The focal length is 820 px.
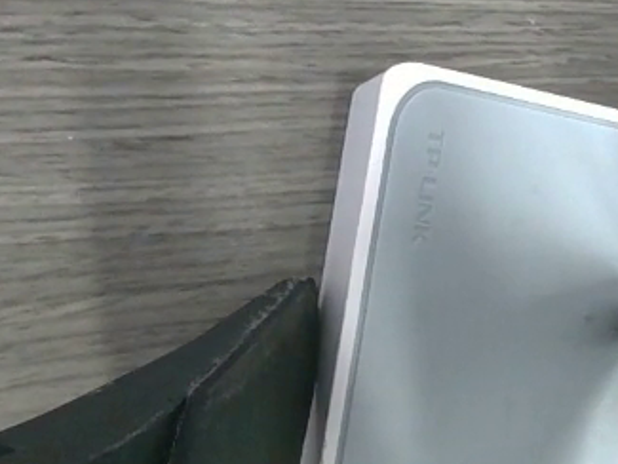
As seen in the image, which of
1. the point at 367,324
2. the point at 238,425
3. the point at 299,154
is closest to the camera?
the point at 238,425

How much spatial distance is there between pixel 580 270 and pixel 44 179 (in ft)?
0.302

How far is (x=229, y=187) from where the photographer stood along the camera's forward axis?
15.3 cm

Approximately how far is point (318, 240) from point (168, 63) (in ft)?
0.134

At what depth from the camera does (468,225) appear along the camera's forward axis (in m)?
0.134

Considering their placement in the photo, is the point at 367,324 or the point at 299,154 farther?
the point at 299,154

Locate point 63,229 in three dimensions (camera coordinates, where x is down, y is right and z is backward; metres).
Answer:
(-0.001, -0.040, -0.148)

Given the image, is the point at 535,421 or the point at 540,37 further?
the point at 540,37

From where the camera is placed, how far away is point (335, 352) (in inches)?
5.32

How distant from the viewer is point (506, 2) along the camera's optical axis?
16.2 centimetres

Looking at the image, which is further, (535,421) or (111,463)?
(535,421)

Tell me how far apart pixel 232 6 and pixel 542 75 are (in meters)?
0.063

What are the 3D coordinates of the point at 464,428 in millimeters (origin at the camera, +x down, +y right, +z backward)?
(33, 26, -137)

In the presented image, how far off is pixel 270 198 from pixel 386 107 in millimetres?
33

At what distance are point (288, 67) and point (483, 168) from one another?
0.043 m

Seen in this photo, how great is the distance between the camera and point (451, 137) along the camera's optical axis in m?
0.132

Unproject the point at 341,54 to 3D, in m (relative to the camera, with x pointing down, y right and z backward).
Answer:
(-0.033, 0.007, -0.156)

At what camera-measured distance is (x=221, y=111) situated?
15.2 centimetres

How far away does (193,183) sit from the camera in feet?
0.497

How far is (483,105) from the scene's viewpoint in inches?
5.21

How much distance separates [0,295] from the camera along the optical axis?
147 millimetres

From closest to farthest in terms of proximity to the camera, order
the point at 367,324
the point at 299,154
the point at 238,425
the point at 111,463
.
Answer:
the point at 111,463
the point at 238,425
the point at 367,324
the point at 299,154

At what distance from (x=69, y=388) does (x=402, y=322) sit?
0.189 feet
